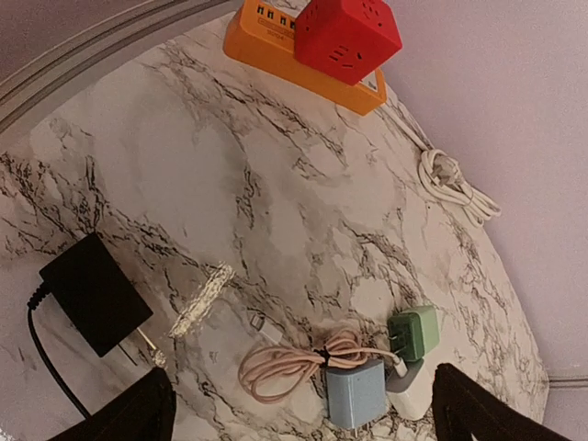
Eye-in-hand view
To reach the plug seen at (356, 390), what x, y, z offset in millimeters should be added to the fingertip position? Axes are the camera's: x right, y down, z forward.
(37, 57, 94)
